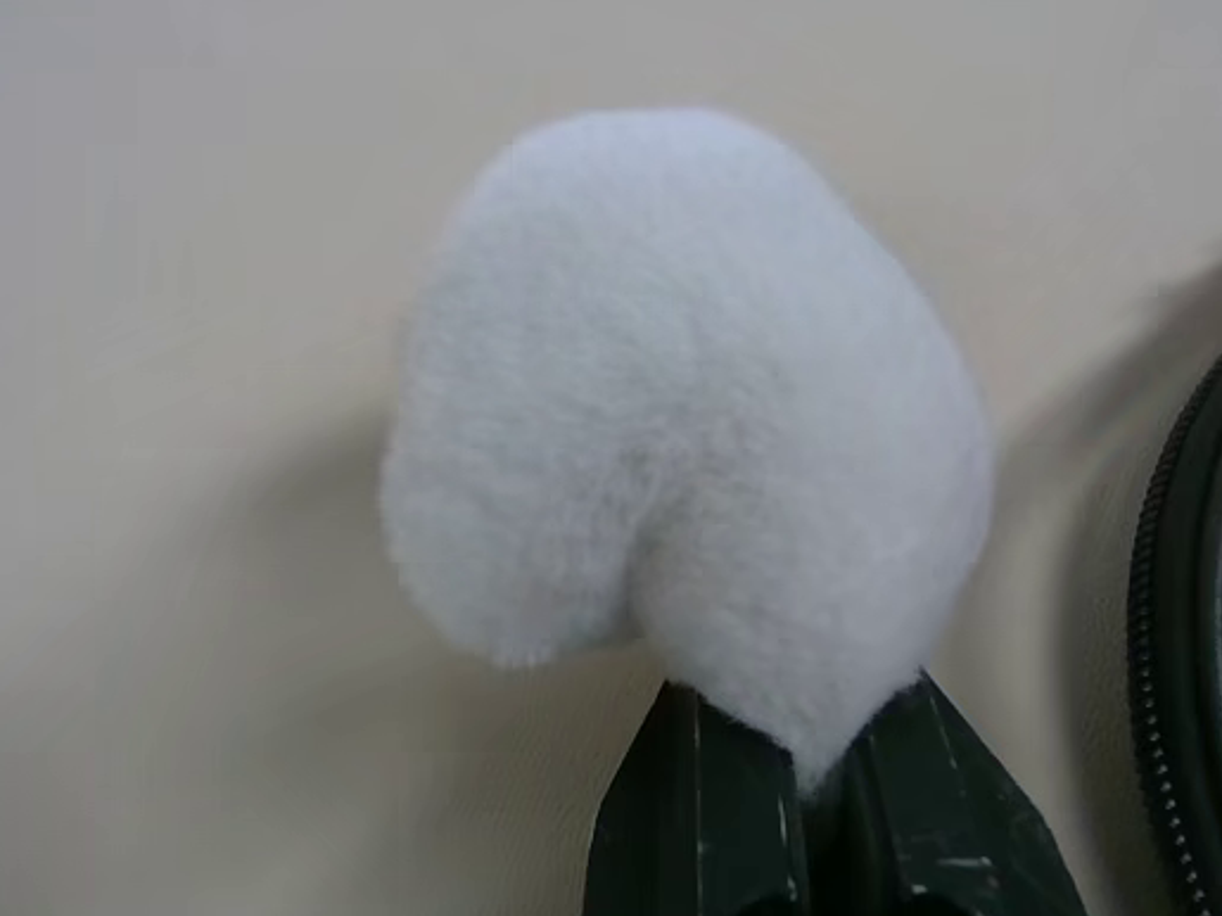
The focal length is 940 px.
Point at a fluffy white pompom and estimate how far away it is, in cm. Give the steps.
Location: (694, 425)
Edges: (417, 311), (981, 538)
Size in pixels = sqrt((981 - 417)**2 + (538 - 311)**2) = 608 px
Physical size ~ 4.7 cm
Distance = focal length * physical size / size in pixels = 940 * 4.7 / 608 = 7.3 cm
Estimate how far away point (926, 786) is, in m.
0.066
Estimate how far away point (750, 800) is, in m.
0.063
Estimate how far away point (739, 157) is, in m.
0.072
